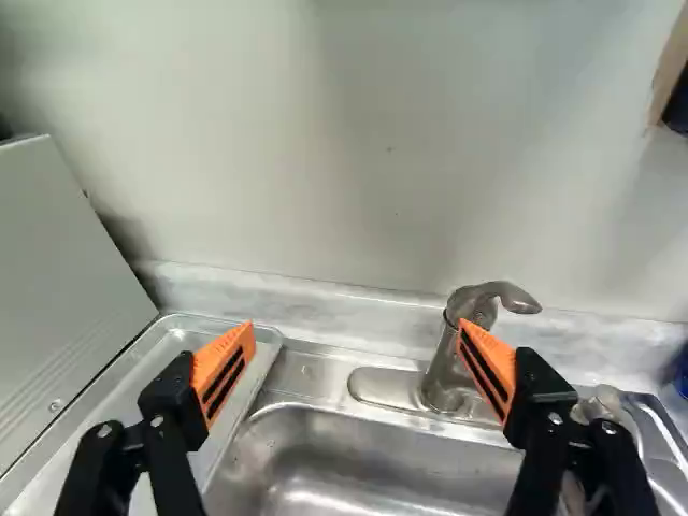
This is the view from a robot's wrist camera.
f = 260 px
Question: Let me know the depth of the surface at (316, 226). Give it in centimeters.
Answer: Approx. 35.8 cm

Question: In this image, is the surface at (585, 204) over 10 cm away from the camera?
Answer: Yes

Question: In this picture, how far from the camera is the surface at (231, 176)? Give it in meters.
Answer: Approx. 0.337 m

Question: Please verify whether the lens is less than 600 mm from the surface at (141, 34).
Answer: Yes

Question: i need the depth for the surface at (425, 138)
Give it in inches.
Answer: Approx. 10.6 in

